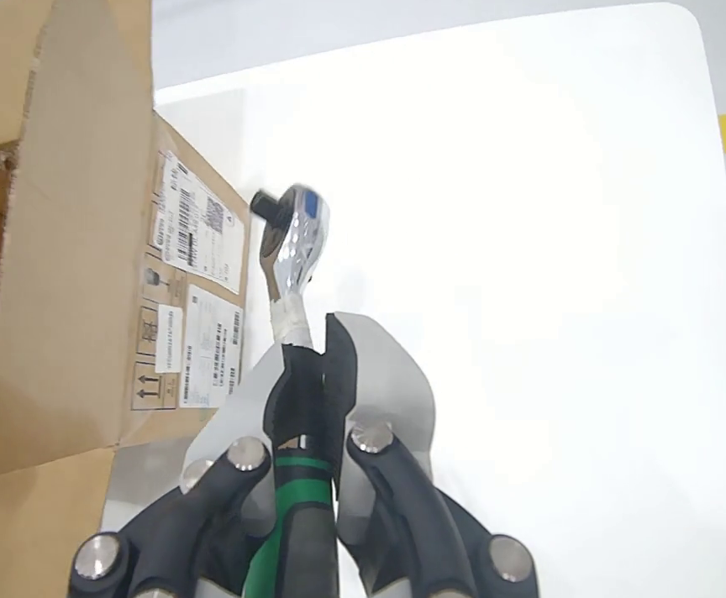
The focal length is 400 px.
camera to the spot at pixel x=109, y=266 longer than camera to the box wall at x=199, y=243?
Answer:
No.
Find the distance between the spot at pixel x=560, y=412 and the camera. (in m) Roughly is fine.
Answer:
~0.34 meters.
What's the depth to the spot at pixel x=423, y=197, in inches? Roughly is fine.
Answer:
~16 inches.
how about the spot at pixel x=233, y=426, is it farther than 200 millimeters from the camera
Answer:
No.
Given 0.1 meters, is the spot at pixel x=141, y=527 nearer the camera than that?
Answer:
Yes.
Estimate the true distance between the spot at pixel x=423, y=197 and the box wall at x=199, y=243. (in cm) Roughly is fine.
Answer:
~21 centimeters.
